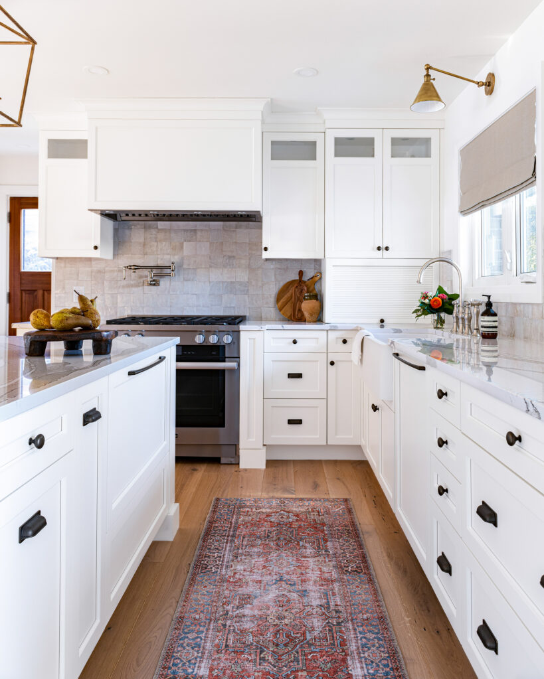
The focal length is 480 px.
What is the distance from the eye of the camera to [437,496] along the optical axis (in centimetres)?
155

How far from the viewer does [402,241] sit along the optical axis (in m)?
3.37

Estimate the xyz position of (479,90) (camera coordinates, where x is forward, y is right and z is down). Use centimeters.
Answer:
(271, 118, -141)

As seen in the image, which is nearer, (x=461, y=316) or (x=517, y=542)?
(x=517, y=542)

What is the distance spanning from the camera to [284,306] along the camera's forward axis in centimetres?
374

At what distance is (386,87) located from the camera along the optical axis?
297cm

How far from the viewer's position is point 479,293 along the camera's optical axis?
2.76 metres

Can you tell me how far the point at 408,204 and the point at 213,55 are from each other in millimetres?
1600

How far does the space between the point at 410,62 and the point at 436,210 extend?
101 cm

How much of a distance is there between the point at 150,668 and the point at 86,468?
2.19 feet

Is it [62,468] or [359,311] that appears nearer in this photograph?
[62,468]

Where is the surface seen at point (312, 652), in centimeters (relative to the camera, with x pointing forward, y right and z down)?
(146, 12, 96)

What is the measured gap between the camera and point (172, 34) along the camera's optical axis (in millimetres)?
2396

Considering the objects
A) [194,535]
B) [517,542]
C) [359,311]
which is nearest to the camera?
[517,542]

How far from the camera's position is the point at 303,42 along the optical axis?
2458 millimetres

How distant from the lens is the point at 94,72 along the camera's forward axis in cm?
280

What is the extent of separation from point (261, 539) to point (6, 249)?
3812 millimetres

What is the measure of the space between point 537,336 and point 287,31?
1.88m

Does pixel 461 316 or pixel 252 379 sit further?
pixel 252 379

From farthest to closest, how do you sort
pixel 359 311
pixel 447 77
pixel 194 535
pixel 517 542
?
1. pixel 359 311
2. pixel 447 77
3. pixel 194 535
4. pixel 517 542

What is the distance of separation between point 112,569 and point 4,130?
11.8 ft

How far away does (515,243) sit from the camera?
8.06 feet

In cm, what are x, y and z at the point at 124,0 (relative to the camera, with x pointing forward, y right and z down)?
(211, -65, -150)
